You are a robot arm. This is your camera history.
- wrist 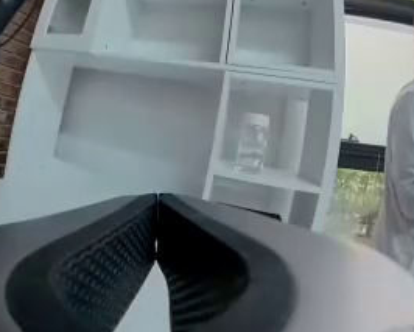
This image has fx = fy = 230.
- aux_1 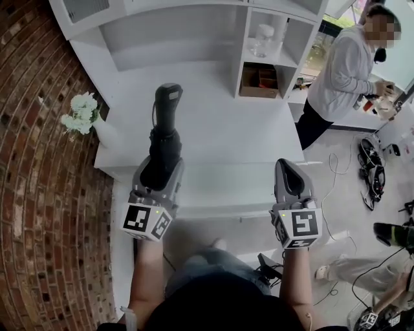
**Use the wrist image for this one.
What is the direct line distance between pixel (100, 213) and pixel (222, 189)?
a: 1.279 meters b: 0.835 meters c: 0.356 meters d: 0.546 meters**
b

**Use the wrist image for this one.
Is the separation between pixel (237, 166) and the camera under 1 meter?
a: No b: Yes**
b

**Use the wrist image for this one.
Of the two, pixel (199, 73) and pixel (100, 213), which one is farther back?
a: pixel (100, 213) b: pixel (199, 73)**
b

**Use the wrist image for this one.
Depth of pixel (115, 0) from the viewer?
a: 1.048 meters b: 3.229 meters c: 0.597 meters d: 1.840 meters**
c

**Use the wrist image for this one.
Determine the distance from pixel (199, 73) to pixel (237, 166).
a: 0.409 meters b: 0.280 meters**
b

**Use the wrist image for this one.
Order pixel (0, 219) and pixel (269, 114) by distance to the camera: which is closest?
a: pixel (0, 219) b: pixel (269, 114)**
a

